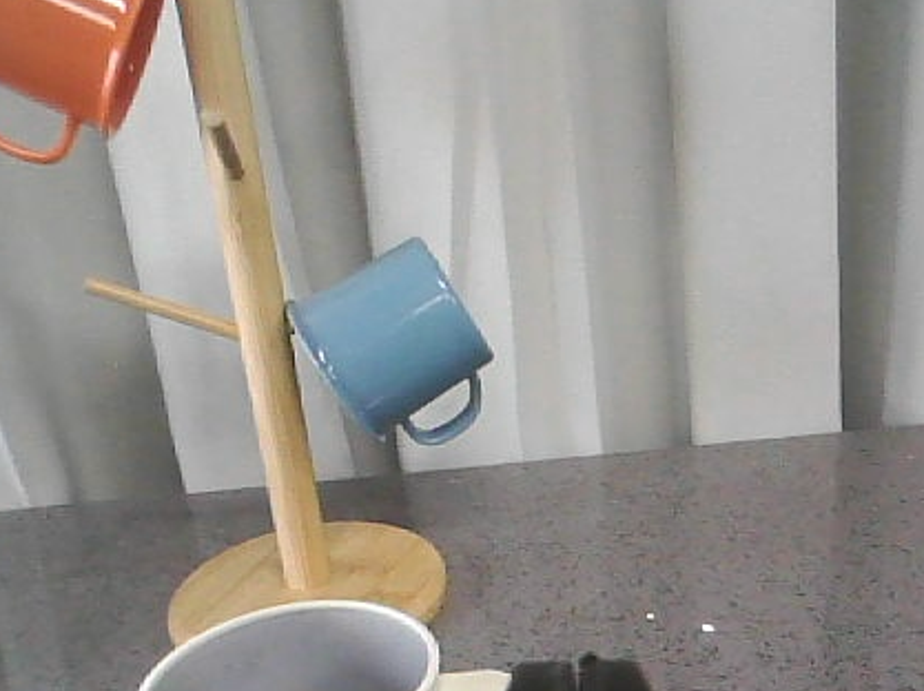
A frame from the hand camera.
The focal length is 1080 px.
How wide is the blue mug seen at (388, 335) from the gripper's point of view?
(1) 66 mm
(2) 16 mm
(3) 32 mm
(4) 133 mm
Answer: 1
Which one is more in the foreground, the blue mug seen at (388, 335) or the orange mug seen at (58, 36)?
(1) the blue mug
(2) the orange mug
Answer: 2
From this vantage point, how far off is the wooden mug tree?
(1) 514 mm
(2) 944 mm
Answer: 1
